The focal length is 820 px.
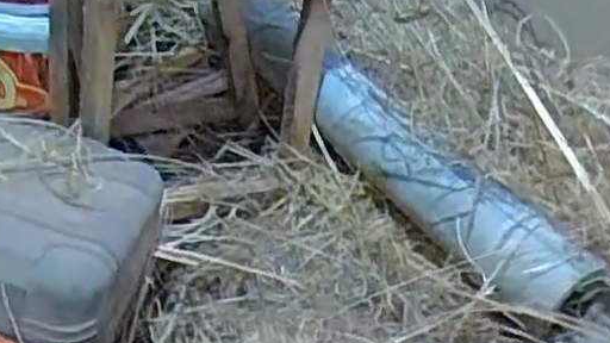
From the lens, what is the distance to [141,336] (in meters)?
0.726

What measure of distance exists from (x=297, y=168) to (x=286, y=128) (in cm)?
5.5

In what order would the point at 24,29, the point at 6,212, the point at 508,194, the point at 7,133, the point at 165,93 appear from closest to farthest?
the point at 6,212 < the point at 7,133 < the point at 508,194 < the point at 24,29 < the point at 165,93

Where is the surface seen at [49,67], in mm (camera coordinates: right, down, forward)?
(-279, -114, 875)

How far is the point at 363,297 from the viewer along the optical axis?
2.412ft

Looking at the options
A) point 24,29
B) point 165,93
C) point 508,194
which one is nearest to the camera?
point 508,194

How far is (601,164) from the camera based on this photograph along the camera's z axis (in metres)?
0.780

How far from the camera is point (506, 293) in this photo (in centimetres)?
69.8

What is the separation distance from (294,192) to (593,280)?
30.0 cm

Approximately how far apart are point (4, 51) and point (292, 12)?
1.083 feet

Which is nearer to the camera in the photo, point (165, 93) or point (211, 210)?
point (211, 210)

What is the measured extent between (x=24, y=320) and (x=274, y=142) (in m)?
0.407

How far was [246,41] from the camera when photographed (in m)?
0.983

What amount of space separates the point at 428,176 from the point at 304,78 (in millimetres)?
181

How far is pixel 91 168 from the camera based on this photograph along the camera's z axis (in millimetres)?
664

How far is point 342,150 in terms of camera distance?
0.863 meters

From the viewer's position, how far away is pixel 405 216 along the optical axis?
83.1 centimetres

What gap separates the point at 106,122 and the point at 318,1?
0.291 meters

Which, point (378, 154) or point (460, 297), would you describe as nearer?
point (460, 297)

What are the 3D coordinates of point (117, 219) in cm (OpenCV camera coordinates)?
(-14.2, 3.7, 61.3)

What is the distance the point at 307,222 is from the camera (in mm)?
826

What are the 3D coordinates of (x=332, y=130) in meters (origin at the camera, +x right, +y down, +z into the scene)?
(0.029, -0.044, 0.874)

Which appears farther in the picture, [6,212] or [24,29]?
[24,29]
